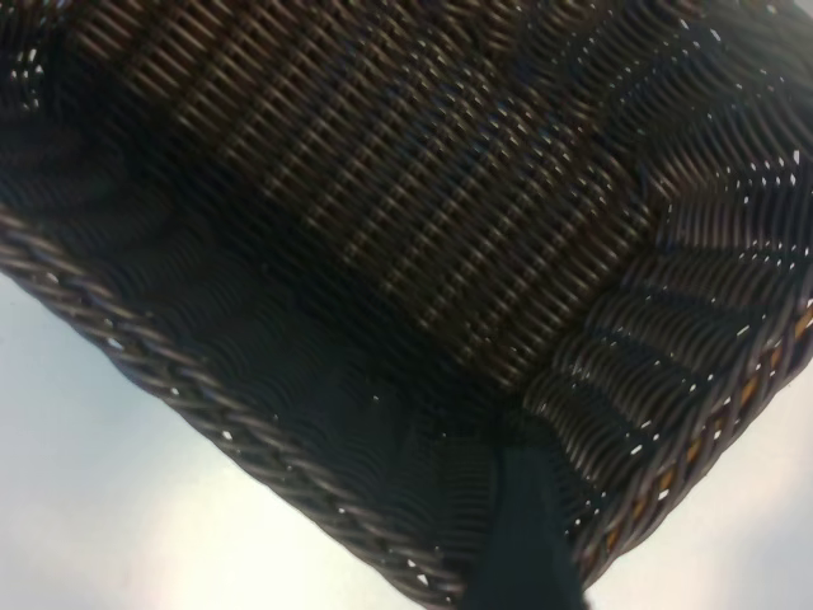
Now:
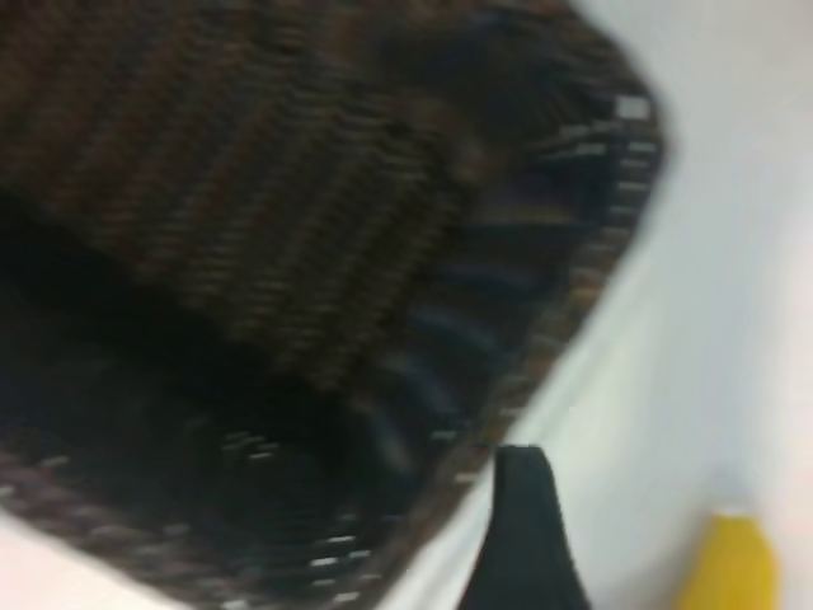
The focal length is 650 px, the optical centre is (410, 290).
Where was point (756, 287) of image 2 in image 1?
out of view
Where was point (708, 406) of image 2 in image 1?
out of view
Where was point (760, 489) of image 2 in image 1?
out of view
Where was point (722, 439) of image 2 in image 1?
out of view
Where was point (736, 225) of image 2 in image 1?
out of view
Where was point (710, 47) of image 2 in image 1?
out of view
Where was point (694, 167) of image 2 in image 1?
out of view
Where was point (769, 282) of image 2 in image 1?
out of view
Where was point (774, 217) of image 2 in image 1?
out of view
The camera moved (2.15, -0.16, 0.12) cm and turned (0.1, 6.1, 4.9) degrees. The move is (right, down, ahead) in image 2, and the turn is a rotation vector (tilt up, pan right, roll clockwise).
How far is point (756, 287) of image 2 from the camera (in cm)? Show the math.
Same point in image 1: out of view, so can't triangulate
Estimated depth ~ 32.2 cm
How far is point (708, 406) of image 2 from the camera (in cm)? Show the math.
Same point in image 1: out of view, so can't triangulate
Estimated depth ~ 32.2 cm
